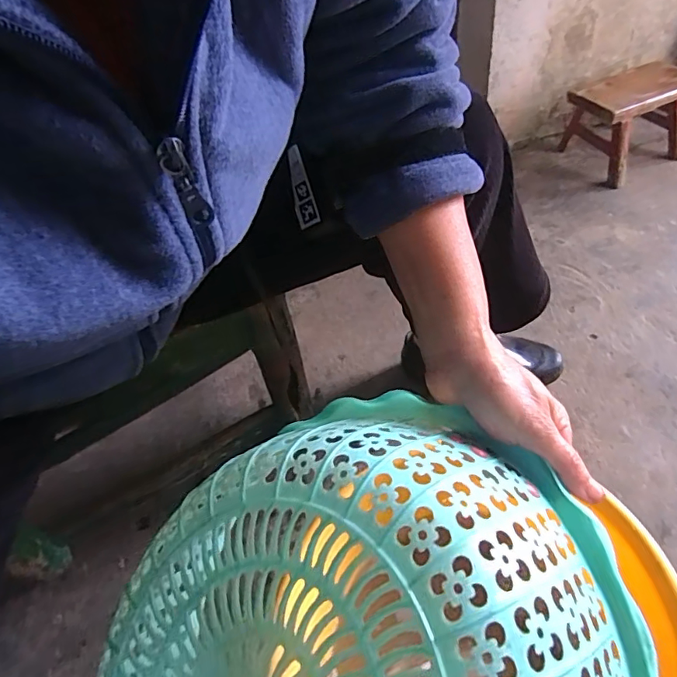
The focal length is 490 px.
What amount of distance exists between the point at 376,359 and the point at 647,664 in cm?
58.4

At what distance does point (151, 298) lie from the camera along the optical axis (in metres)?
0.222

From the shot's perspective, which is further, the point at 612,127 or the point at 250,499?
the point at 612,127

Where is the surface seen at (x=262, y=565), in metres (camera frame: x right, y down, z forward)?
(-0.033, 0.108, 0.258)

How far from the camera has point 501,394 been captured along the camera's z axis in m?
0.286

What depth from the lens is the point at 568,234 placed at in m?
0.922

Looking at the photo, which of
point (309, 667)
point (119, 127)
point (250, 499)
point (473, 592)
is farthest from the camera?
point (250, 499)

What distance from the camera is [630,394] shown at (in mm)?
681

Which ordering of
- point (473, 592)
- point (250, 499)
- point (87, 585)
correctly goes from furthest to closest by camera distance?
point (87, 585)
point (250, 499)
point (473, 592)

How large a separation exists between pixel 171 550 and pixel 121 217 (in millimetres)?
186

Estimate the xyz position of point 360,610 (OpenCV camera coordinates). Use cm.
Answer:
(1.2, 11.5, 22.4)

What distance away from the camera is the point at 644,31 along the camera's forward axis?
37.56 inches

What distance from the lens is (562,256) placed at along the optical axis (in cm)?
90.3

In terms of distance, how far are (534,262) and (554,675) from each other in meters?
0.449

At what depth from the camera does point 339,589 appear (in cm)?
23.2

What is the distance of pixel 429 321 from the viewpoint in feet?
1.048

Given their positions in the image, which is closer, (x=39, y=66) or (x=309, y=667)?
(x=39, y=66)

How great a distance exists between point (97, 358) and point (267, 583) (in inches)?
7.55

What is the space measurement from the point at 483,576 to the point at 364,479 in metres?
0.068

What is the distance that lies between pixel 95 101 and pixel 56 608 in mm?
661

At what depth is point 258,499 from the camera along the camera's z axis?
0.270 meters

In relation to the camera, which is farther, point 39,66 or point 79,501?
point 79,501

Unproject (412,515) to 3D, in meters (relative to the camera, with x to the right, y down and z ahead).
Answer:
(0.035, 0.078, 0.228)
